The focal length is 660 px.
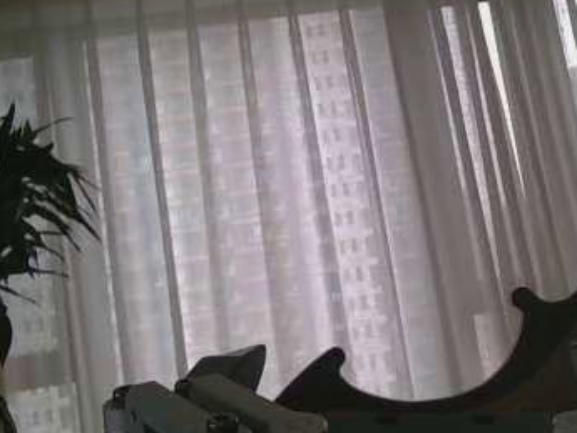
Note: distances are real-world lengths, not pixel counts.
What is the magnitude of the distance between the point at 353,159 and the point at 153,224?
2.494 feet

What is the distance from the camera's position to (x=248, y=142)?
246.4cm

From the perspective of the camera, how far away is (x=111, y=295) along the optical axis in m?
2.428

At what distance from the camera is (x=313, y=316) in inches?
93.15

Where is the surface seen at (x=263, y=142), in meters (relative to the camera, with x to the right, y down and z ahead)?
(-0.087, -0.275, 2.462)

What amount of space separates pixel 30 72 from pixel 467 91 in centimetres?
163.1

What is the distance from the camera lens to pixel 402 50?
8.156 feet

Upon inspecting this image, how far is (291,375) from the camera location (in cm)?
234.0

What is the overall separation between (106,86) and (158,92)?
0.191 m

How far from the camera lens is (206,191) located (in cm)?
244.7

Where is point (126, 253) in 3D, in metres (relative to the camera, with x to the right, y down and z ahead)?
(-0.566, 0.128, 2.436)

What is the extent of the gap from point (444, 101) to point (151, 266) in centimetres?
123.8

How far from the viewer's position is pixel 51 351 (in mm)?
2431

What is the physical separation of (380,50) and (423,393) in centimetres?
129.0

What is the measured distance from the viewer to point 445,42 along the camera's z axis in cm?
248.7

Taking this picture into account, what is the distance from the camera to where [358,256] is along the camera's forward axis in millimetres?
2387

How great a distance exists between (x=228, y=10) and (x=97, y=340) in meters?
1.296

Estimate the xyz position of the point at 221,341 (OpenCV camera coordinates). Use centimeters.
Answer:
(-22.6, 43.5, 235.3)
